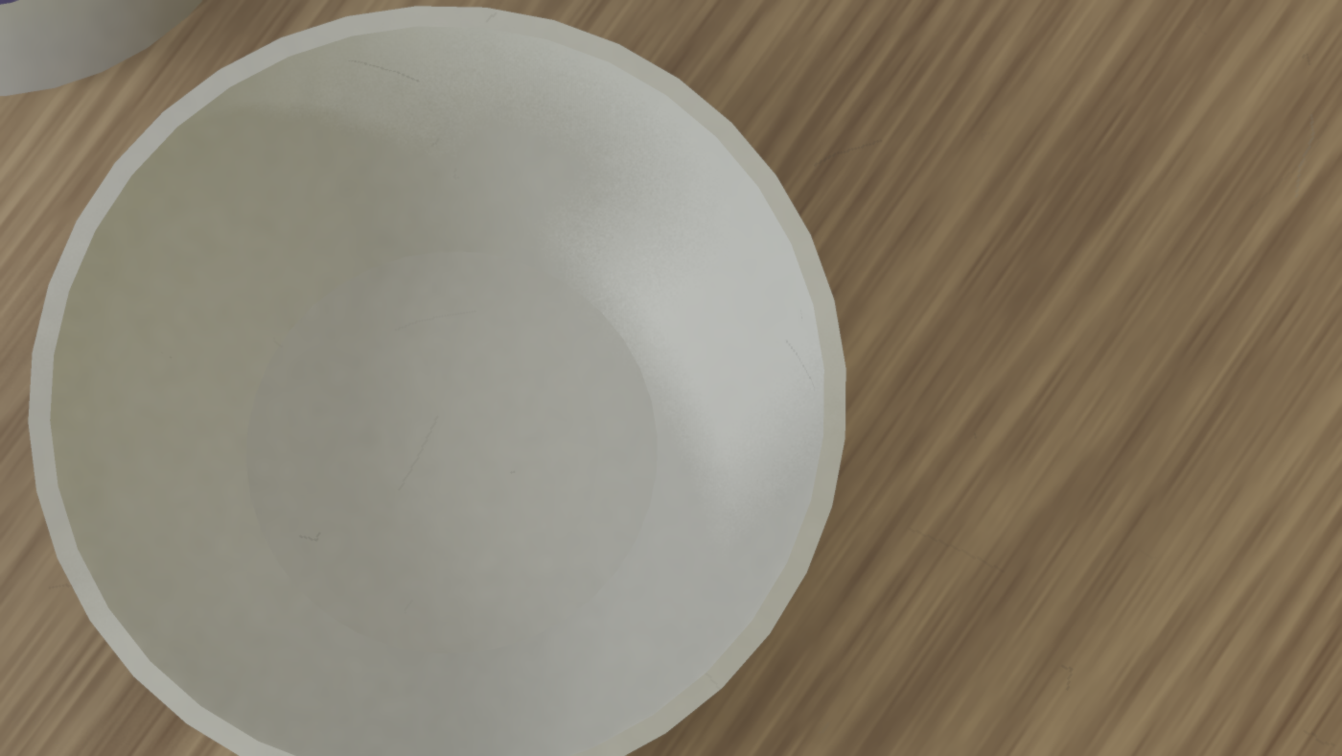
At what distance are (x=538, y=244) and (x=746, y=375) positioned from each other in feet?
0.128

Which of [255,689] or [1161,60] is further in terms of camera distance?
[1161,60]

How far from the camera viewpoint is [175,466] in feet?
1.848

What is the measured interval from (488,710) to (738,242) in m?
0.076

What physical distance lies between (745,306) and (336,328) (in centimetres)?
6.2

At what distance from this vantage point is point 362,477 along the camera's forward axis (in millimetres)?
571

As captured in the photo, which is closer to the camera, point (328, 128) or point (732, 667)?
point (732, 667)

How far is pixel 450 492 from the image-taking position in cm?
57.0

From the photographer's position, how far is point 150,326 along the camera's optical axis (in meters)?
0.561

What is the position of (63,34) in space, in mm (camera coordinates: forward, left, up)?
(569, 89, 50)

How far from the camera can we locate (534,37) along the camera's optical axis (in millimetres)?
549

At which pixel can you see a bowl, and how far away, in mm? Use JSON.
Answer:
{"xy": [437, 395], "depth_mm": 574}

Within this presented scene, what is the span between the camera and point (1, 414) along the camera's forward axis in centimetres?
57.7

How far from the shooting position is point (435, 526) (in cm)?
56.9

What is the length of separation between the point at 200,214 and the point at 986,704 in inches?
5.30

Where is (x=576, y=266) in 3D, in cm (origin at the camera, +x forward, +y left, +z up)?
(57.6, 1.4, 1.7)

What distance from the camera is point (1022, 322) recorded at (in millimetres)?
581

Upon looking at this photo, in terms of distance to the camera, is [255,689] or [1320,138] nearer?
[255,689]
